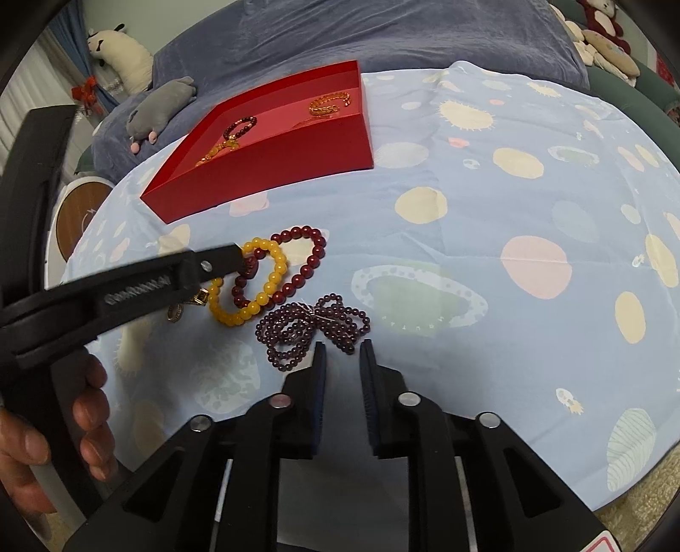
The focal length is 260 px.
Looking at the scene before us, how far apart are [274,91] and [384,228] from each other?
1.100ft

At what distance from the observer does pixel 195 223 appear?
229 millimetres

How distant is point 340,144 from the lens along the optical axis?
17.7 centimetres

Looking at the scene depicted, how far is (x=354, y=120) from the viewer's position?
158 millimetres

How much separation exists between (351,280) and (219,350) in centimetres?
9.2

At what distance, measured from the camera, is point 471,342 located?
0.374ft

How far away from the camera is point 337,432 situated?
10.9cm

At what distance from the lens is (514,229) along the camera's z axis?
13.7cm

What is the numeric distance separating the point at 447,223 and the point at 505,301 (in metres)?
0.06

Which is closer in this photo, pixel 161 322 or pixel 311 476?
pixel 311 476

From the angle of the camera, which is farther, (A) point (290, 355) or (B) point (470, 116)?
(B) point (470, 116)

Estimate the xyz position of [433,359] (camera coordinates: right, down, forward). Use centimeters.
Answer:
(4.3, 3.5, 11.6)

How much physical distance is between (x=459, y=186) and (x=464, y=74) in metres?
0.29

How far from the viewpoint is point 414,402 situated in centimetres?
7.6

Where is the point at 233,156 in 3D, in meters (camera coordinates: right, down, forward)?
(-0.087, -0.105, 0.182)

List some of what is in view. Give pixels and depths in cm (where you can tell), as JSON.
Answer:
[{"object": "grey plush mouse toy", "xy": [163, 104], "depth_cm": 78.9}, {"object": "purple bead strand", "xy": [312, 325]}]

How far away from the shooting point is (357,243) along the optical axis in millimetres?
161

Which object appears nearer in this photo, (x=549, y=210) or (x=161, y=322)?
(x=549, y=210)
